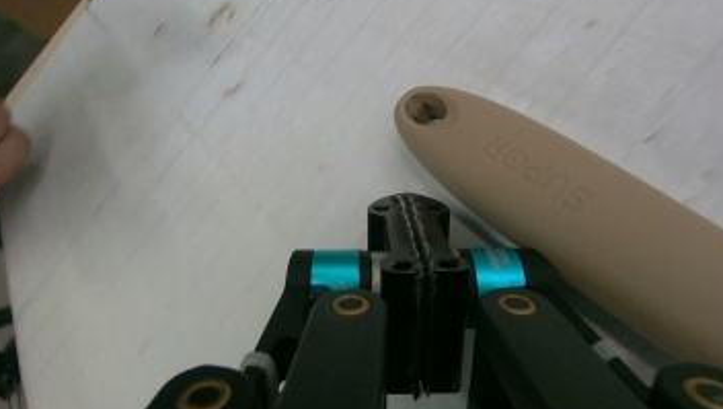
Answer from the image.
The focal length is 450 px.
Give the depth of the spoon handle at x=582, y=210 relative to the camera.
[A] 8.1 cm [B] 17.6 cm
[A] 8.1 cm
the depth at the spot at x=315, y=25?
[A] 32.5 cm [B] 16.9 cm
[B] 16.9 cm
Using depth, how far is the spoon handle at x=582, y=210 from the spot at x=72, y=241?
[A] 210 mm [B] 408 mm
[A] 210 mm
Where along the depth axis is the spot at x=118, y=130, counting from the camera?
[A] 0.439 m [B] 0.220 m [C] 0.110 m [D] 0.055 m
[B] 0.220 m
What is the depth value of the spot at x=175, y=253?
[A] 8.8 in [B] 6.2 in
[B] 6.2 in
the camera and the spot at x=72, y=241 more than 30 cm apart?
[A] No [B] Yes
[A] No
